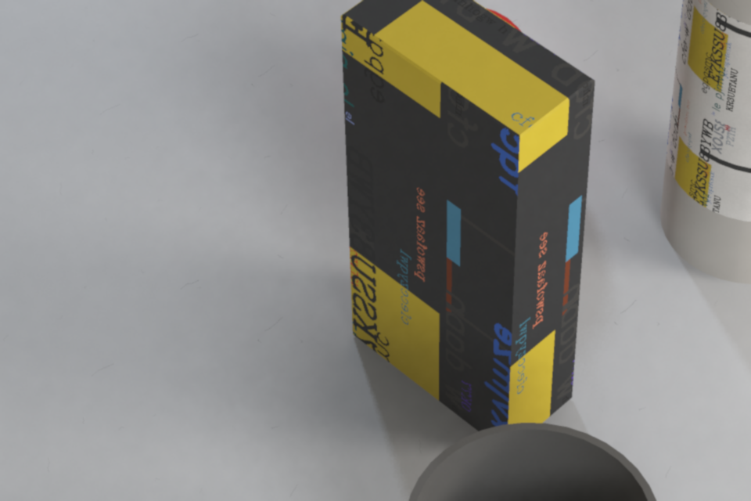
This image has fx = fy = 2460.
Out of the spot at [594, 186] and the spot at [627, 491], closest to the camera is the spot at [627, 491].
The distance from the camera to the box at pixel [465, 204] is 906 millimetres.
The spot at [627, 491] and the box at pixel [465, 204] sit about 120 millimetres from each other.
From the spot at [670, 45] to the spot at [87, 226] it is 285 millimetres.
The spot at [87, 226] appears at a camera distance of 1078 millimetres.
